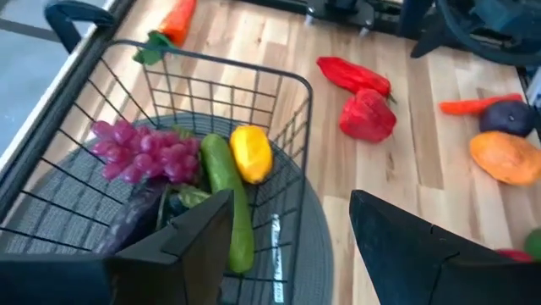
What's the approach distance from the fingertips to the yellow pepper at column 252, row 152? (in centimeters) Roughly is fine. Reply in plain English.

The forward distance from the fingertips along the tool axis to the yellow pepper at column 252, row 152 is 21 cm.

Measure the sideways offset of the cucumber at column 242, row 229 from the jaws. (in centimeters) Roughly is fine. Reply in plain English.

Measured left/right from the fingertips, the cucumber at column 242, row 229 sits 4 cm to the left.

Homework: in the wrist camera image, how far above or below the gripper axis is the cucumber at column 242, row 229? (in centimeters) Roughly is fine. Reply in plain English.

Viewed through the wrist-mounted camera, the cucumber at column 242, row 229 is displaced vertically from the gripper's boresight by 12 cm down.

How far must I push the gripper forward so the fingertips line up with the cucumber at column 242, row 229? (in centimeters) Roughly is fine. Reply in plain English.

Projected onto the approach axis, the distance from the fingertips to the cucumber at column 242, row 229 comes to 15 cm.

Lateral shift needed to align the end effector with the yellow pepper at column 252, row 152? (in centimeters) Roughly is fine. Reply in plain English.

The side offset from the fingertips to the yellow pepper at column 252, row 152 works out to 3 cm to the left.

